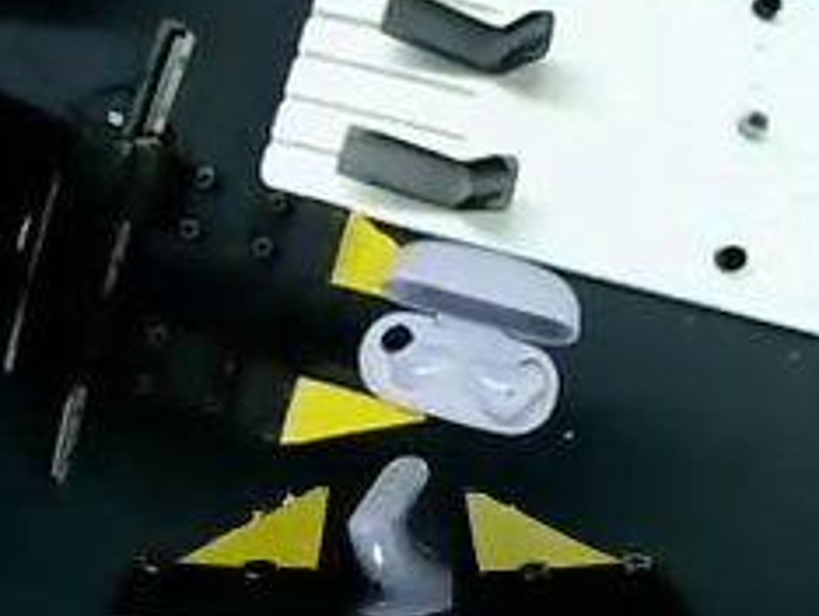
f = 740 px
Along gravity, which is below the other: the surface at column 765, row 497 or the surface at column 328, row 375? The surface at column 765, row 497
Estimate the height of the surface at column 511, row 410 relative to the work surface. 5.0 in
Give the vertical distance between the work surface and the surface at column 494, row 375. 5.0 in
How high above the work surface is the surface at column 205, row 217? 4.8 in
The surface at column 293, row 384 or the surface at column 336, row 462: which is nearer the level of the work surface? The surface at column 336, row 462
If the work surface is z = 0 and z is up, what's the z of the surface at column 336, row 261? 4.8 in
